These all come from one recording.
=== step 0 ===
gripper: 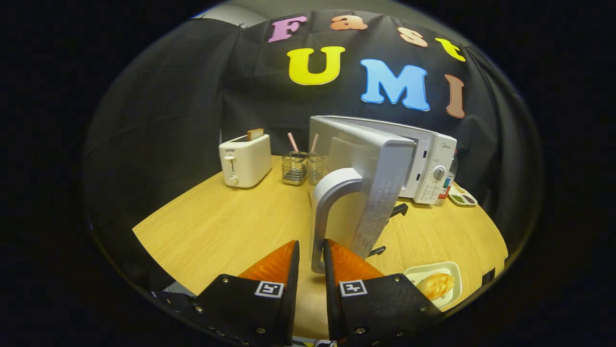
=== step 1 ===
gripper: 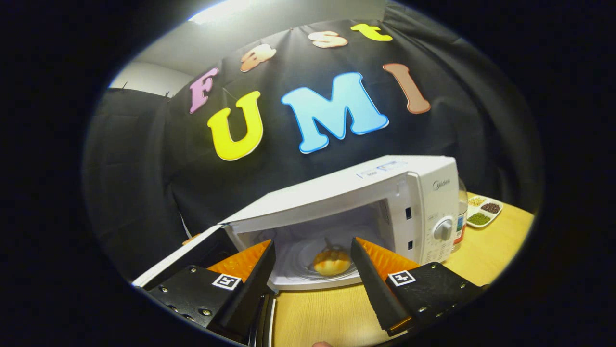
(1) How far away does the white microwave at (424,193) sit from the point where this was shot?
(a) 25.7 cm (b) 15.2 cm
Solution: (b) 15.2 cm
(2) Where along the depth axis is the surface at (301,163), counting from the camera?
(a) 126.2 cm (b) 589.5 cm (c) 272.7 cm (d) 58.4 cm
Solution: (d) 58.4 cm
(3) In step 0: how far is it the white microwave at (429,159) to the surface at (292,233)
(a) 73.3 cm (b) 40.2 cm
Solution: (b) 40.2 cm
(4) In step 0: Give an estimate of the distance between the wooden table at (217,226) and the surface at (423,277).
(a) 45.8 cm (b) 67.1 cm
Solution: (a) 45.8 cm
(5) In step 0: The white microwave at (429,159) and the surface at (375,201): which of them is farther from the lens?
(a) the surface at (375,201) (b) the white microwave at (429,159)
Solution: (b) the white microwave at (429,159)
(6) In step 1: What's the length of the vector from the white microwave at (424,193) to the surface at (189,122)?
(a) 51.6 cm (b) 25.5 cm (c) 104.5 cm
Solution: (c) 104.5 cm
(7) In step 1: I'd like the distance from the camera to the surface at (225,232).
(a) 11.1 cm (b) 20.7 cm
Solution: (b) 20.7 cm
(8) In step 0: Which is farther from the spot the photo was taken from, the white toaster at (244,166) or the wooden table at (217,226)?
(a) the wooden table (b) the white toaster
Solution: (b) the white toaster
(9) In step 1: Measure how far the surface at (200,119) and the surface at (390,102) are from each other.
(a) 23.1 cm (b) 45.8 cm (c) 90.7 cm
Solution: (c) 90.7 cm
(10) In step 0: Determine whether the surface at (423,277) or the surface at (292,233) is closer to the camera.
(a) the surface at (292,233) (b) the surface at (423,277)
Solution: (b) the surface at (423,277)
